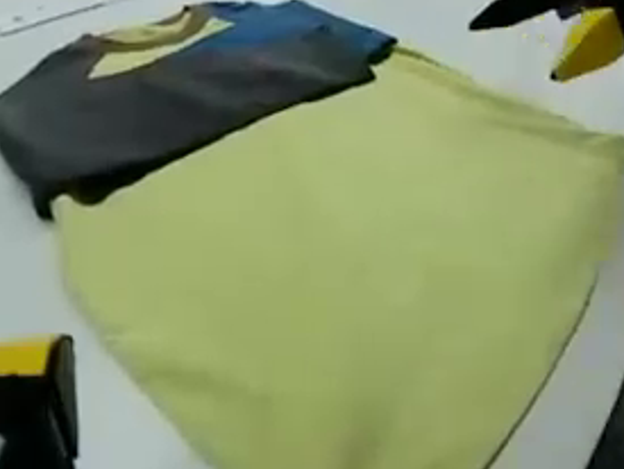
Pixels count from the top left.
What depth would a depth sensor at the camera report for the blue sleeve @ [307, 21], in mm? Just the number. 440
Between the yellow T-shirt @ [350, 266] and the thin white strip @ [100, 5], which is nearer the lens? yellow T-shirt
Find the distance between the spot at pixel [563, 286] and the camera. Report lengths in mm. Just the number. 238
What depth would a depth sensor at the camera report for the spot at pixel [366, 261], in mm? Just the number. 244
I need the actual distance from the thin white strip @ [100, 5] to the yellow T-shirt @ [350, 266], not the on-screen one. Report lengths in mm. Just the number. 431
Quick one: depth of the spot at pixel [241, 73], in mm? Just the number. 356
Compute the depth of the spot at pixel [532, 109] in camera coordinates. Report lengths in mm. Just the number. 362
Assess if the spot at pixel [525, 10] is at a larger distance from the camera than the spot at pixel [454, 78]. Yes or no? No
